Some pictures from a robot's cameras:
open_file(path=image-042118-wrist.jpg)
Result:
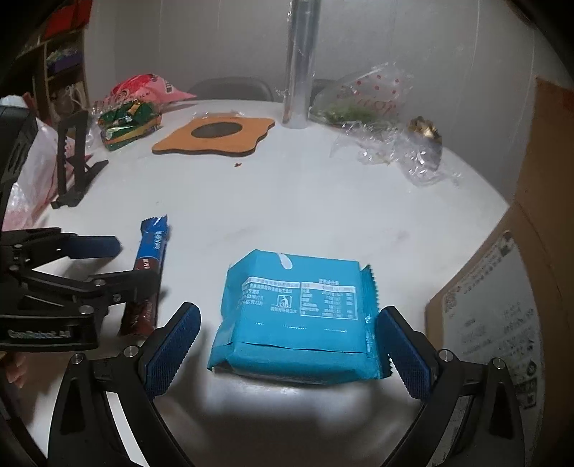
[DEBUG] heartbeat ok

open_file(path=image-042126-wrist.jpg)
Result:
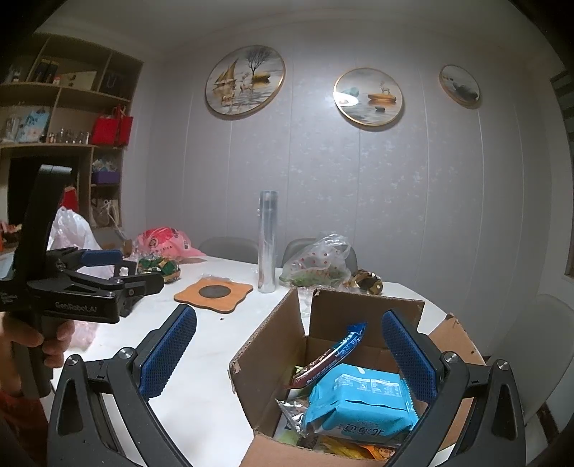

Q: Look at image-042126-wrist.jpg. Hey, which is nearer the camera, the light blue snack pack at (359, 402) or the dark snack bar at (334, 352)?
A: light blue snack pack
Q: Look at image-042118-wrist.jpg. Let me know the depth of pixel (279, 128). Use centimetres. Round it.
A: 39
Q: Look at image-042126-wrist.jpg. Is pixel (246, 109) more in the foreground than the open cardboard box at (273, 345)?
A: Nope.
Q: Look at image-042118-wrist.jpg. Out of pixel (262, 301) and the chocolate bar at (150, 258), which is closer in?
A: pixel (262, 301)
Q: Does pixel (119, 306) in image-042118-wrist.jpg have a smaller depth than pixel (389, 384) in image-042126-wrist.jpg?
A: Yep.
